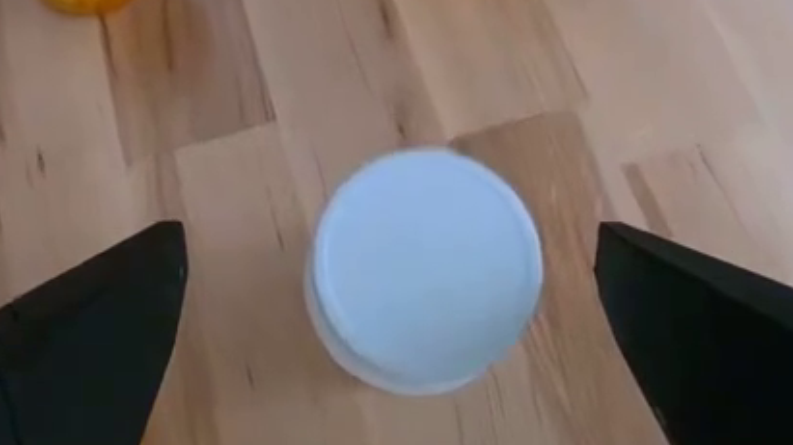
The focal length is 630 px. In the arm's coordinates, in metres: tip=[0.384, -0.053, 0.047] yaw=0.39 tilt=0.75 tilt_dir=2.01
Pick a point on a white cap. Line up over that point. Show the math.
White cap: at (427, 272)
Spot straight below the gripper: (401, 244)
Error right in the image: about 0.002 m
Error up in the image: about -0.007 m
Image right, in the arm's axes = (cos(yaw), sin(yaw)) = (cos(0.39), sin(0.39)) = (0.925, 0.380)
Image up, in the arm's axes = (-sin(yaw), cos(yaw)) = (-0.380, 0.925)
Move = error right * image right + error up * image up = 0.002 * (0.925, 0.380) + (-0.007) * (-0.380, 0.925) = (0.005, -0.006) m
New position = tip + move = (0.384, -0.053) + (0.005, -0.006) = (0.389, -0.059) m
Distance to move = sqrt(0.005^2 + (-0.006)^2) = 0.008 m
Lined up before moving (within 0.02 m)? 0.008 < 0.02, so yes
